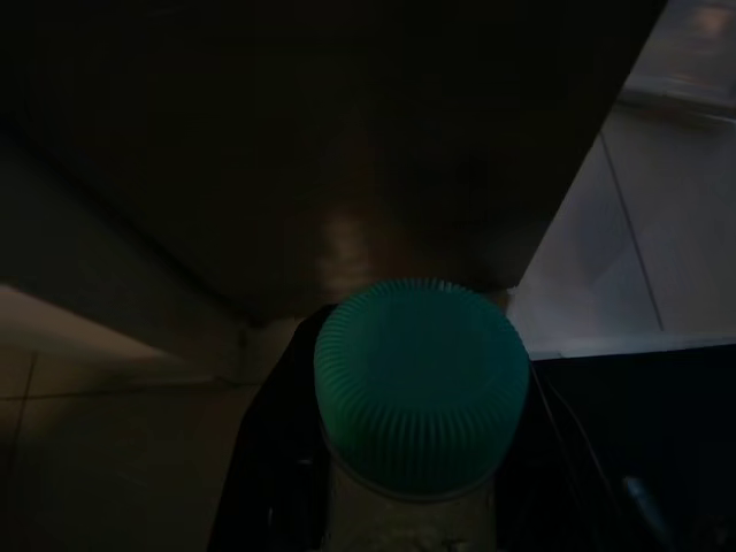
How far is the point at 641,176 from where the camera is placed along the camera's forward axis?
0.94m

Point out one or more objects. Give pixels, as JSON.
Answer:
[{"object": "teal ribbed cap", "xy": [419, 384]}]

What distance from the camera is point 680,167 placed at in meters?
0.93

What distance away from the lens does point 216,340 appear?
2.758ft

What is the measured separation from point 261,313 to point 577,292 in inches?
23.44

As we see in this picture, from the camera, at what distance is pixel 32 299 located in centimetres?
43.3

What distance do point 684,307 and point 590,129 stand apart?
1.873 feet

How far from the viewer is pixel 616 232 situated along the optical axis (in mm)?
903

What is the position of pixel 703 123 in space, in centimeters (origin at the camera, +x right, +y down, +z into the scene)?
(68.6, -31.4, 95.8)

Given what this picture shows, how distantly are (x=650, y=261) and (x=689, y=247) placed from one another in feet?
0.26

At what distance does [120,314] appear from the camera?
1.872 feet

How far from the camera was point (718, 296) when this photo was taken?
83.7 centimetres

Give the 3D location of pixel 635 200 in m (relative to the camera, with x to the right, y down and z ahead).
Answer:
(0.524, -0.149, 0.921)

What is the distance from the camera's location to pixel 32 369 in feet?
3.60

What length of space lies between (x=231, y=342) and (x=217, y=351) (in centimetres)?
5.9
